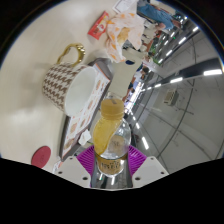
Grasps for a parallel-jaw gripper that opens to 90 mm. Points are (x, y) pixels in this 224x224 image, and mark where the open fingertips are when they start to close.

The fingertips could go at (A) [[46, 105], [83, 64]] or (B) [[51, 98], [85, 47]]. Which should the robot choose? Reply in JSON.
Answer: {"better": "A", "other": "finger_hits_object"}

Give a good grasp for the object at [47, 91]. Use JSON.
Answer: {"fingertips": [[51, 109], [82, 63]]}

